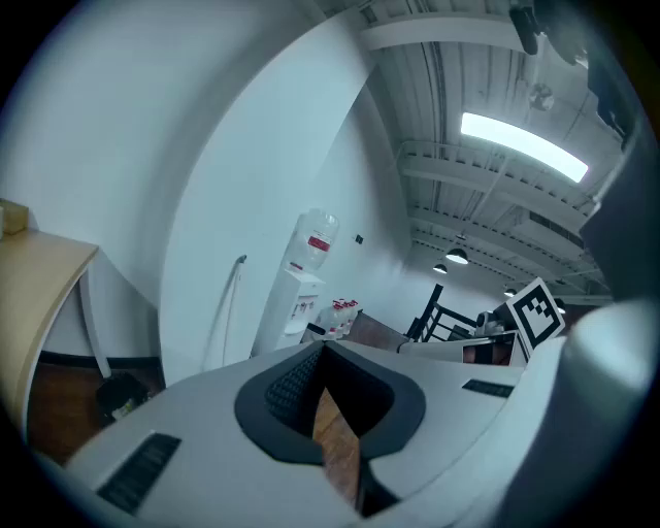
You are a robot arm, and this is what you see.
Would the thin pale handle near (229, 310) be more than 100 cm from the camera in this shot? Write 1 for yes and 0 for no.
0
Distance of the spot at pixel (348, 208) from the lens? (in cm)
Somewhere near 162.3 cm.
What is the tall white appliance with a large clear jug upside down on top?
A water dispenser
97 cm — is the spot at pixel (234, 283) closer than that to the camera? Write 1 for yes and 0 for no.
1
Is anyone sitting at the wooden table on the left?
No, nobody is sitting at the wooden table.
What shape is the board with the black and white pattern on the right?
Square
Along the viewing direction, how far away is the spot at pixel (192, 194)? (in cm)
The depth is 39.6 cm.
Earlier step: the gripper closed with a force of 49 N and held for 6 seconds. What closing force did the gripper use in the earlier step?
49 N
